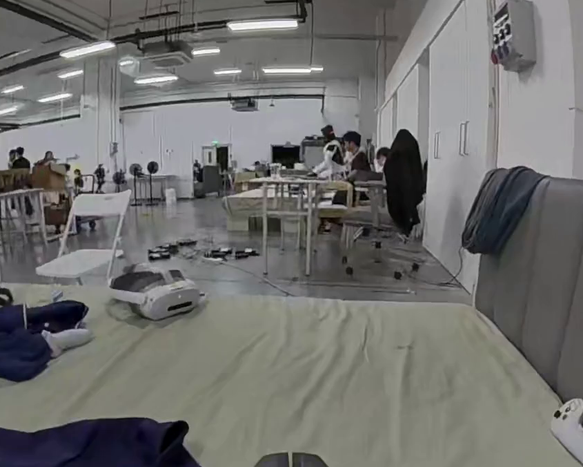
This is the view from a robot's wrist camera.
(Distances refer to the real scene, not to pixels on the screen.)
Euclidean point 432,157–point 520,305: 3.62 m
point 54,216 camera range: 5.22 m
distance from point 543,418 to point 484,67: 2.68 m
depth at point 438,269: 3.36 m
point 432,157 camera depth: 4.08 m
